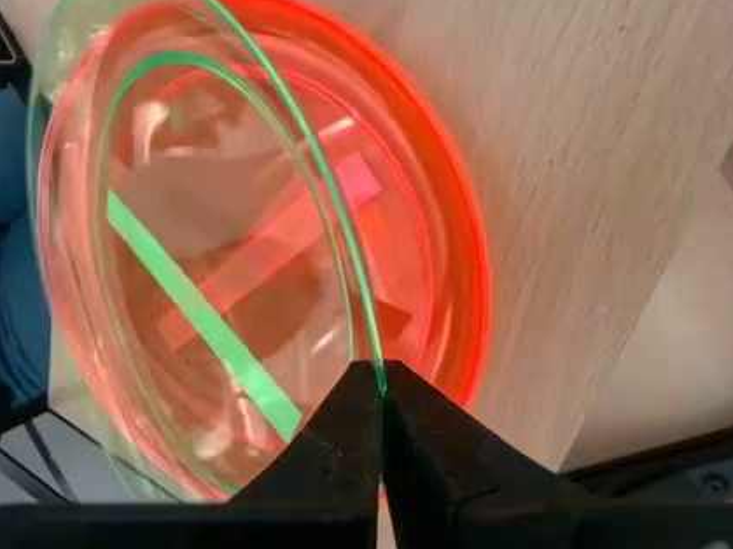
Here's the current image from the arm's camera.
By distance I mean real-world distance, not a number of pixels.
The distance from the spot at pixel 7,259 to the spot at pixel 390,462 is 618 mm.
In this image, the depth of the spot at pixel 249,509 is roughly 35 mm.
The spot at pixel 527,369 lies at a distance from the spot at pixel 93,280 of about 139 mm.
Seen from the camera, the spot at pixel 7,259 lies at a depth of 571 mm.
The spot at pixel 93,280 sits 184 mm from the camera.
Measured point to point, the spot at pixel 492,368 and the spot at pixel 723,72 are 83 mm apart.
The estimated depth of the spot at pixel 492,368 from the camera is 154 mm.
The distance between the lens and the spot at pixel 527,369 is 150 mm.
